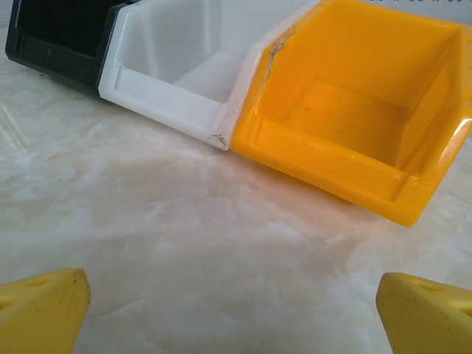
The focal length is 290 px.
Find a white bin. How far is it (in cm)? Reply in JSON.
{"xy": [182, 60], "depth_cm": 29.7}
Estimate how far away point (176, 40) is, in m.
0.27
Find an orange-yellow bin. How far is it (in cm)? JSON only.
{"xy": [358, 110], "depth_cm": 27.8}
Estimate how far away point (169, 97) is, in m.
0.21
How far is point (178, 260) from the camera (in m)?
0.17
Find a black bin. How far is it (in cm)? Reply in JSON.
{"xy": [69, 31], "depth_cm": 29.5}
